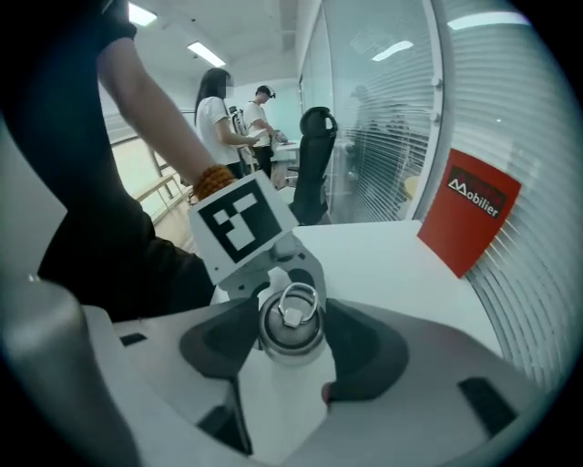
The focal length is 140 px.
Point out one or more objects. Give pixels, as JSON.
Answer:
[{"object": "lid", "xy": [292, 319]}]

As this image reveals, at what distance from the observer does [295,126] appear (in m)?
3.011

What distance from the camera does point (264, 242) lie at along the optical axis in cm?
11.3

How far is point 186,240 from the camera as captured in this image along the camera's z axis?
183.2cm

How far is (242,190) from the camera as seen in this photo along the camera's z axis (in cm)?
9.8

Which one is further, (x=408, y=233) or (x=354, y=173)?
(x=354, y=173)

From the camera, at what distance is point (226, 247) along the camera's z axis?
98 mm

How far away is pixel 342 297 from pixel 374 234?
20.6 cm

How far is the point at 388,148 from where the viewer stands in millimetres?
488

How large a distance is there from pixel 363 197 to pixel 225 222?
94.9cm

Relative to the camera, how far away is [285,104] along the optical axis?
269.3 centimetres

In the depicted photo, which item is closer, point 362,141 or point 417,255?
point 417,255

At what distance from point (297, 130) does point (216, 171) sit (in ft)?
12.649

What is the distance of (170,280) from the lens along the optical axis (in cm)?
20.1

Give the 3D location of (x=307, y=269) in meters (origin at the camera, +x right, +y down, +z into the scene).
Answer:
(0.021, 0.048, 0.166)

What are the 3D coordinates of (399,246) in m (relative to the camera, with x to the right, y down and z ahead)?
(0.283, 0.041, 0.302)

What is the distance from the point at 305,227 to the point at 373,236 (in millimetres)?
188

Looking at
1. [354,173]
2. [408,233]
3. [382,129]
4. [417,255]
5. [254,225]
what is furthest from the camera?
[354,173]
